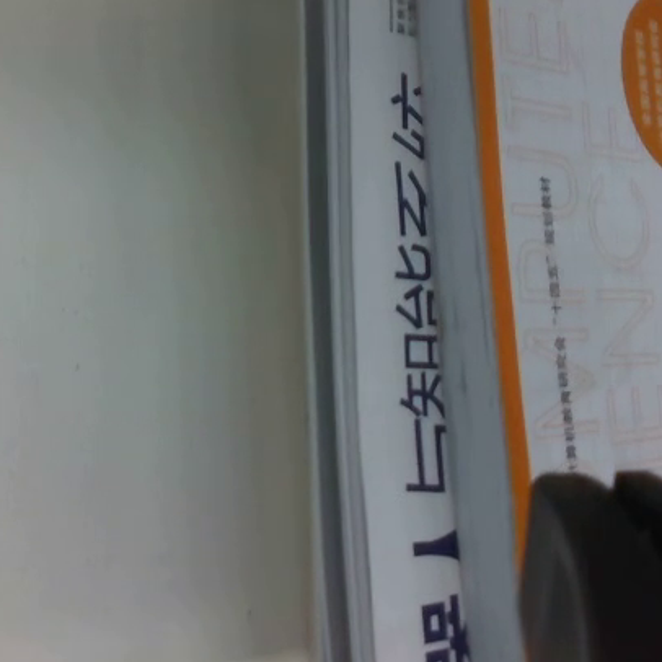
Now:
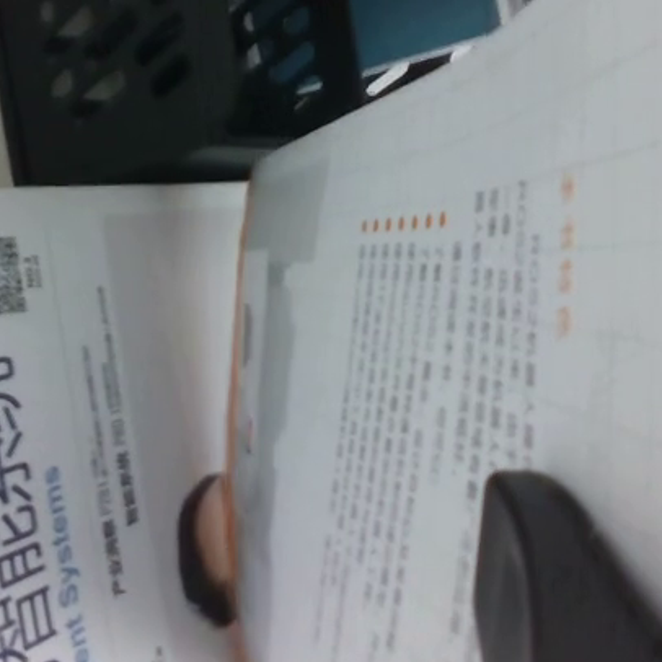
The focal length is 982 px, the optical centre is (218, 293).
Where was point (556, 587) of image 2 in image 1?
on the gripper
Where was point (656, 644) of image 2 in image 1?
on the gripper
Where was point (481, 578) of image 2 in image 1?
on the gripper
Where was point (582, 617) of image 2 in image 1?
on the gripper
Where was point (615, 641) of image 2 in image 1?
on the gripper
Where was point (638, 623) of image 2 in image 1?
on the gripper
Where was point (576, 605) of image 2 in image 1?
on the gripper
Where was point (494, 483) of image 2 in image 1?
on the gripper
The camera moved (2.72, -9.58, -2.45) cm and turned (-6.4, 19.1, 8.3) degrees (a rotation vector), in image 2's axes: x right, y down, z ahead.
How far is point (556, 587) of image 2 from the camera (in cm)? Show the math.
In image 1: it moves with the camera, so can't triangulate
Depth ≈ 8.4 cm
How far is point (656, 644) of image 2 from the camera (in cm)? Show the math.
In image 1: it moves with the camera, so can't triangulate
Depth ≈ 7.5 cm
